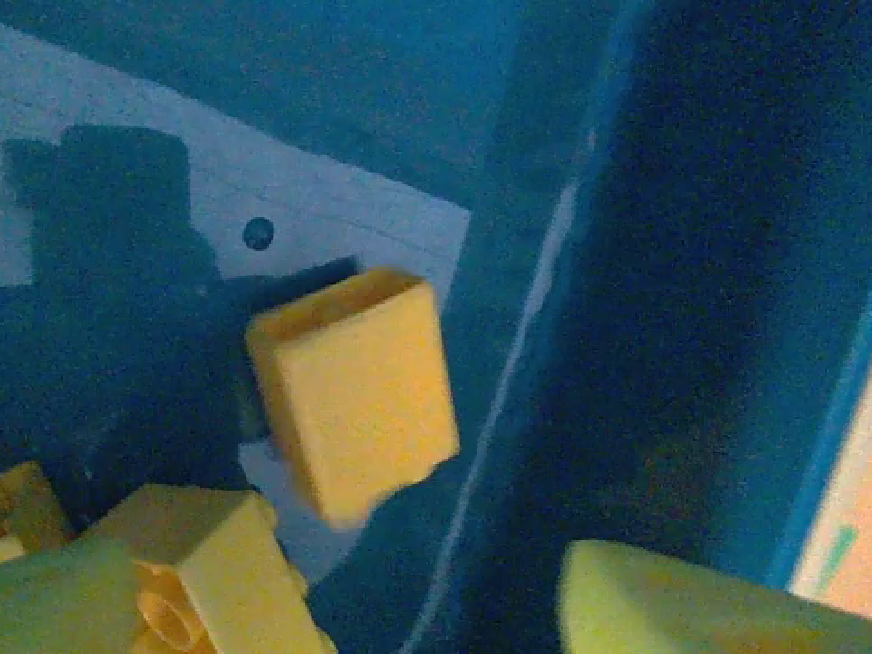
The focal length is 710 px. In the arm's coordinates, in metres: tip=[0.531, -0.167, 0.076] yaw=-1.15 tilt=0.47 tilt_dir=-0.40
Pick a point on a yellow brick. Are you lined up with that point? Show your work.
Yellow brick: at (349, 358)
Where the gripper would land: (265, 458)
Offset right in the image ≈ 0.012 m
Offset up in the image ≈ 0.022 m
Image right, in the arm's axes = (cos(yaw), sin(yaw)) = (cos(-1.15), sin(-1.15)) = (0.408, -0.913)
Image up, in the arm's axes = (-sin(yaw), cos(yaw)) = (0.913, 0.408)
Move = offset right * image right + offset up * image up = 0.012 * (0.408, -0.913) + 0.022 * (0.913, 0.408) = (0.025, -0.002) m
Goal = tip + move = (0.531, -0.167) + (0.025, -0.002) = (0.556, -0.169) m
Length of the move = sqrt(0.025^2 + (-0.002)^2) = 0.025 m
Lined up (within 0.02 m)? 0.025 >= 0.02, so no
